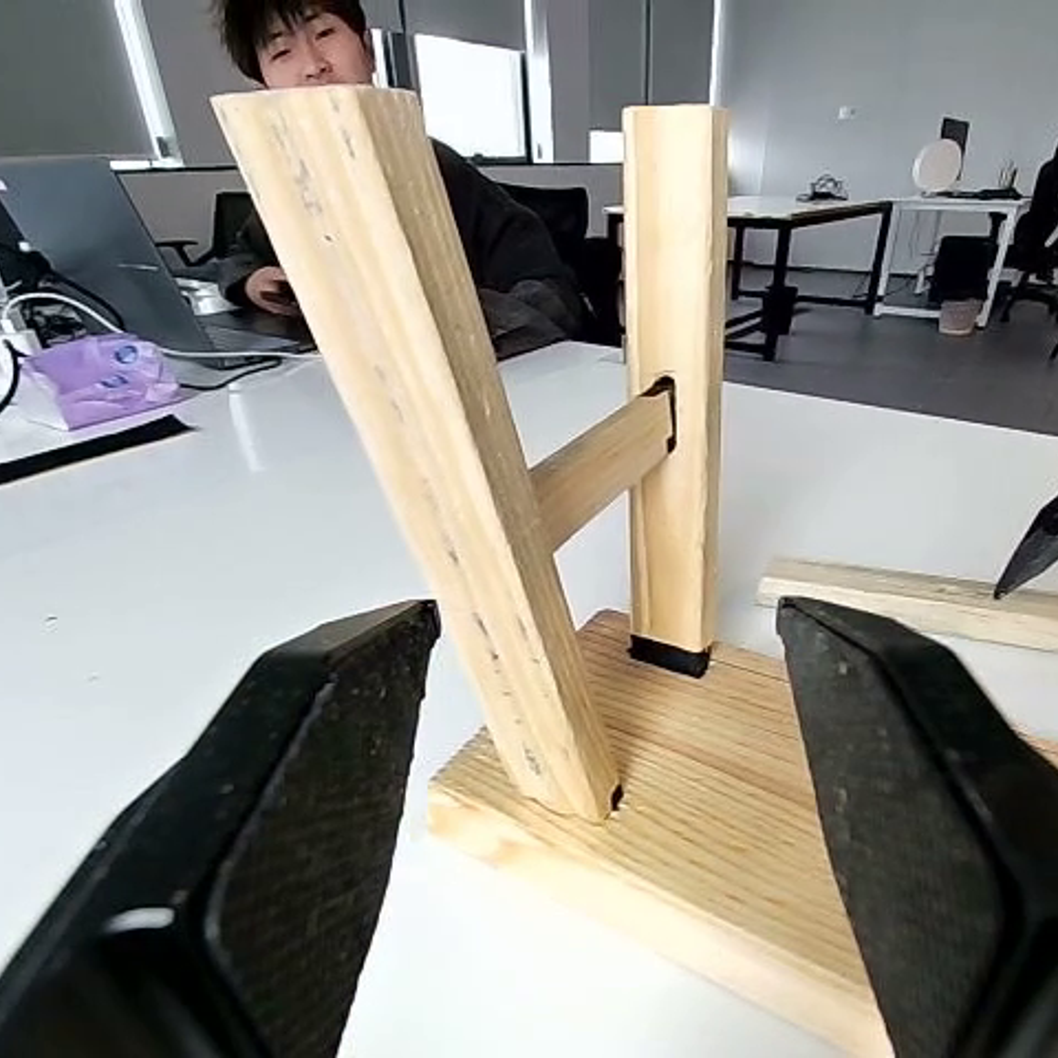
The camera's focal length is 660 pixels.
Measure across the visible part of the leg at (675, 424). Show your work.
True size ≈ 21.5 cm
Edge pixels: (675, 109), (675, 666)
Size in pixels = 666 - 109 = 557 px
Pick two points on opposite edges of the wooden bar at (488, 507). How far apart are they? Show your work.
True size ≈ 21.1 cm
Edge pixels: (309, 89), (613, 798)
Size in pixels = √((613 - 309)² + (798 - 89)²) = 771 px
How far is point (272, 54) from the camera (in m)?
0.957
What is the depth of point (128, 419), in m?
0.695
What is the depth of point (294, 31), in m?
0.932
